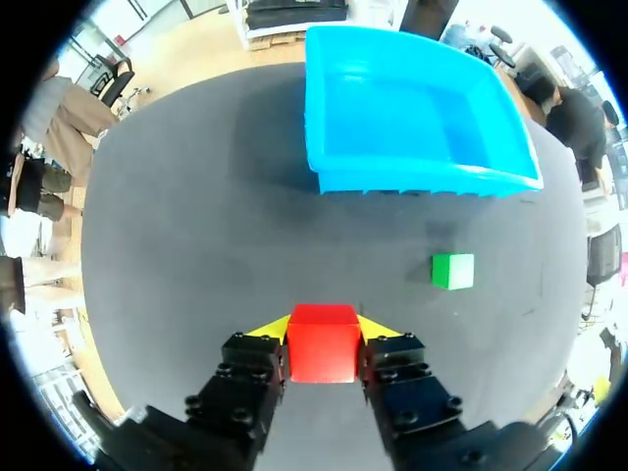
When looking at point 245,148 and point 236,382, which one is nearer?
point 236,382

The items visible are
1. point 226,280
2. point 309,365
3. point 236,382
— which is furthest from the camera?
point 226,280

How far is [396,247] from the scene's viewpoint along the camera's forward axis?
0.174m

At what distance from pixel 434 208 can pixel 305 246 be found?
4.97 inches

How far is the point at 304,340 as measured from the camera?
0.089m

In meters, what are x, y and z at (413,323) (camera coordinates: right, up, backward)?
(0.085, -0.078, -0.170)

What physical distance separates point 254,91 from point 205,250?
7.31 inches

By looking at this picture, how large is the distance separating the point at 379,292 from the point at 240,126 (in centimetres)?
21.5

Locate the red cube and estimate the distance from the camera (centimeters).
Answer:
(323, 355), 8.8 centimeters

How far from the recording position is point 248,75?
0.616 ft

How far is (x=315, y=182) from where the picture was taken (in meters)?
0.178

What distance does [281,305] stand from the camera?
17.0 centimetres

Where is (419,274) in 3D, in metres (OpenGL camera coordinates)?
(0.088, -0.031, -0.173)

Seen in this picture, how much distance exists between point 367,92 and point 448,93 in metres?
0.121

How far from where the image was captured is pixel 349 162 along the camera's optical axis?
4.18 inches

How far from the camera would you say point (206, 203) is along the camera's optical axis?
0.176 metres

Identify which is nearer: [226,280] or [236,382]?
[236,382]

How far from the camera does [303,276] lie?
172mm
